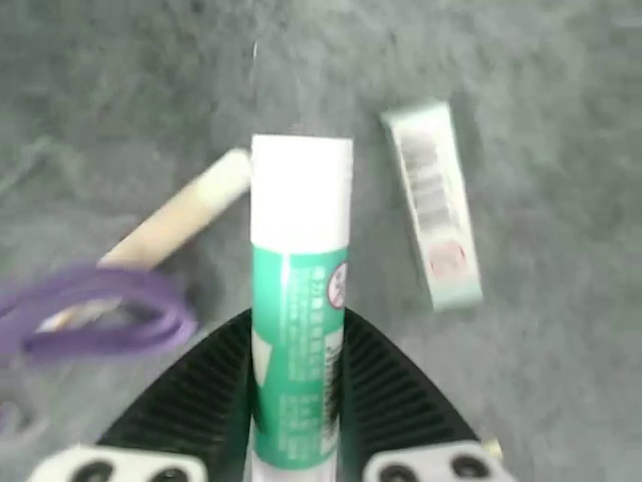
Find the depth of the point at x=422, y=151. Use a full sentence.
Looking through the camera, the point at x=422, y=151 is about 12.2cm away.

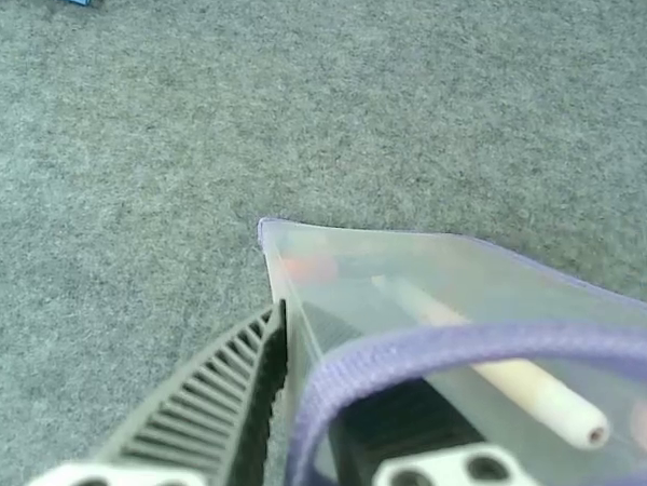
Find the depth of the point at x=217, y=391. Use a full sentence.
Looking through the camera, the point at x=217, y=391 is about 9.9cm away.

